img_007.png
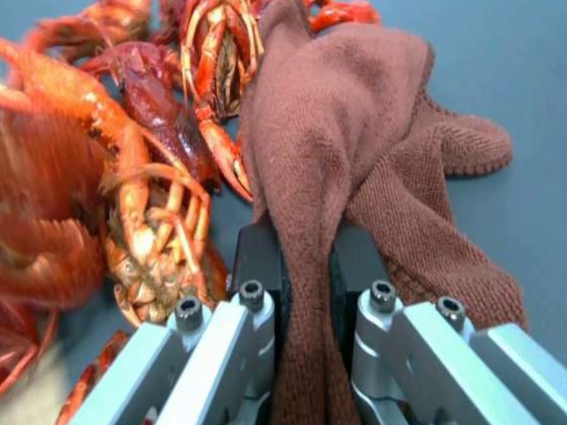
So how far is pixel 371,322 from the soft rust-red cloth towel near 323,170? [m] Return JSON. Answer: {"estimate_m": 0.045}
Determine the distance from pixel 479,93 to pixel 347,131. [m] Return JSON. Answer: {"estimate_m": 0.144}
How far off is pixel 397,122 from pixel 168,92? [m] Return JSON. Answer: {"estimate_m": 0.120}
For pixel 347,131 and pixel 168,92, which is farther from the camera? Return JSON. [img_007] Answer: {"estimate": "pixel 168,92"}
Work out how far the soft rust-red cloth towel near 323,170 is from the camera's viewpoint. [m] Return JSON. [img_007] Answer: {"estimate_m": 0.114}
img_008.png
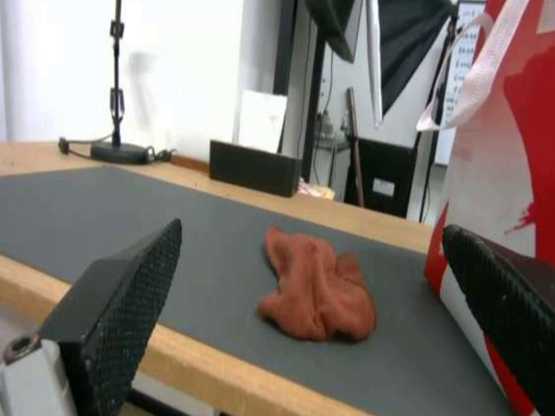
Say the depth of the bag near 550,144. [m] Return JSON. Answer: {"estimate_m": 0.240}
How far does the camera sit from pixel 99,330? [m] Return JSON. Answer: {"estimate_m": 0.073}
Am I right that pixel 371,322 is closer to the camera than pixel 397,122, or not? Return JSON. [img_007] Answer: {"estimate": true}
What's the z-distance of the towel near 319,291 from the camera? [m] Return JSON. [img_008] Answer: {"estimate_m": 0.319}
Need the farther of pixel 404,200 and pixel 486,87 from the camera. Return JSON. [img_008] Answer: {"estimate": "pixel 404,200"}
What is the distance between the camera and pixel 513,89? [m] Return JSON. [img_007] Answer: {"estimate_m": 0.221}
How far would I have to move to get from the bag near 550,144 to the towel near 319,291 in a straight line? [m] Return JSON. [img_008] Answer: {"estimate_m": 0.209}
